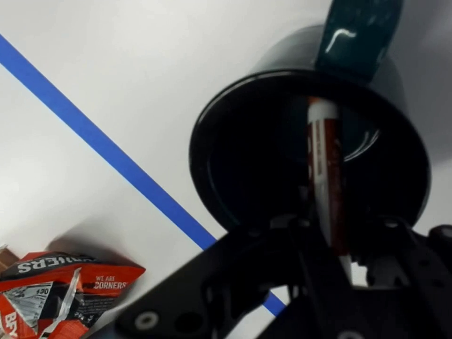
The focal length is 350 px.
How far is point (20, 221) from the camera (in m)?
0.400
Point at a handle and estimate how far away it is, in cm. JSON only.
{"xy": [361, 24], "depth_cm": 11.6}
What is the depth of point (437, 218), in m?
0.260
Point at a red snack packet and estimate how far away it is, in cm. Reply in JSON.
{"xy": [58, 287], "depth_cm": 35.1}
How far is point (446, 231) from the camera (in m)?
0.120
